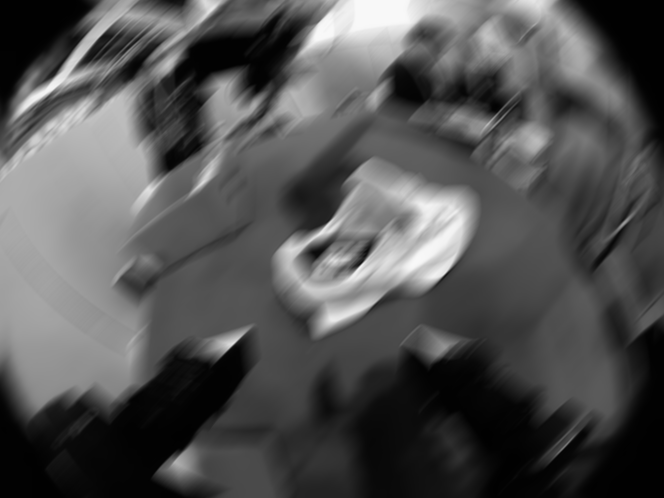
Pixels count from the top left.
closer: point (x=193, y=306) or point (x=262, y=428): point (x=262, y=428)
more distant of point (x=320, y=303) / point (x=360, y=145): point (x=360, y=145)
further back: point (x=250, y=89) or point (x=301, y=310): point (x=301, y=310)
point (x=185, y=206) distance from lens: 367 mm
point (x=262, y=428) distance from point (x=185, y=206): 415 mm
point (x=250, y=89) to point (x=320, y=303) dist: 257 mm
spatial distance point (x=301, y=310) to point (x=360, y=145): 514 mm
